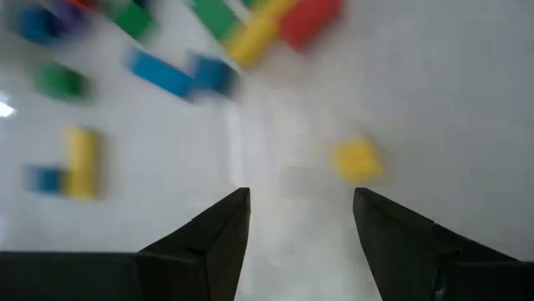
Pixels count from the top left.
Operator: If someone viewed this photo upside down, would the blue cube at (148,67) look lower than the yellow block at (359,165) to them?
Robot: yes
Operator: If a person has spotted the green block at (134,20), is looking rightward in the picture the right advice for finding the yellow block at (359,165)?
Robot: yes
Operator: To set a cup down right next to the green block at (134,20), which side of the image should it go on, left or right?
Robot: left
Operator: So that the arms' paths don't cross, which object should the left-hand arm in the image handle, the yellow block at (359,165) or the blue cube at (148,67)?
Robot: the blue cube
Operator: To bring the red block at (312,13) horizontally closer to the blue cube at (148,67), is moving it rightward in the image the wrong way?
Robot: yes
